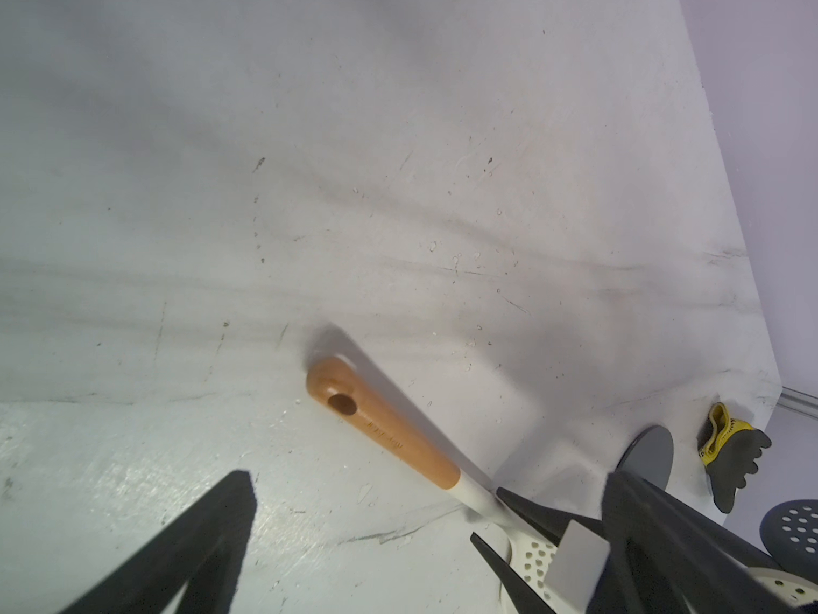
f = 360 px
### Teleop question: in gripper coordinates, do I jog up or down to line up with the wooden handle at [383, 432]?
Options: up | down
down

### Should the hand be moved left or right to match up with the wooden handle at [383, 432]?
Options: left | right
left

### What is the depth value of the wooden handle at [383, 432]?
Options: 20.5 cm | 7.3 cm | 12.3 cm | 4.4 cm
20.5 cm

